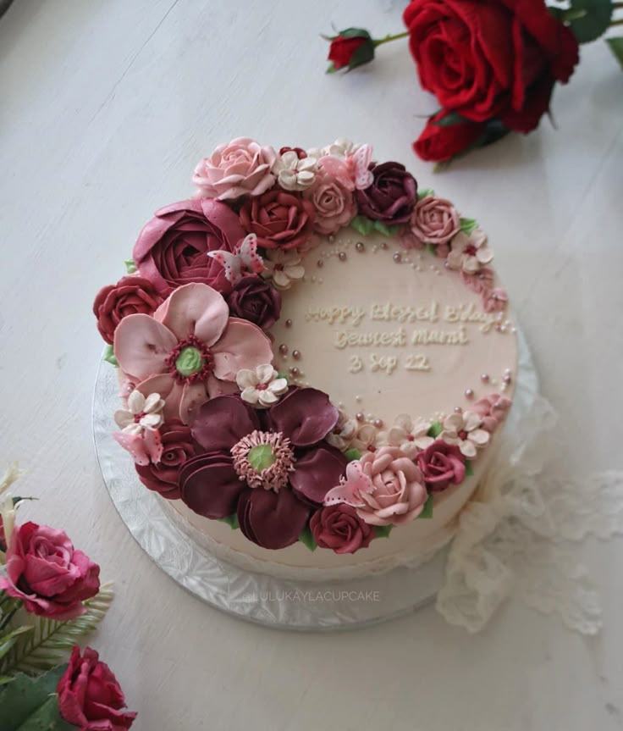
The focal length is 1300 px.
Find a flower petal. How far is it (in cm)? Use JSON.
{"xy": [142, 346], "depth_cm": 57.4}
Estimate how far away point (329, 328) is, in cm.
60.8
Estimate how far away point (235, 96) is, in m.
0.759
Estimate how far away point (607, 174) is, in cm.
74.4
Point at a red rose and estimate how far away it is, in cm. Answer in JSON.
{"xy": [168, 460], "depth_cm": 56.2}
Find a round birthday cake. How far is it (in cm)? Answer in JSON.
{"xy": [311, 362], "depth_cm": 60.0}
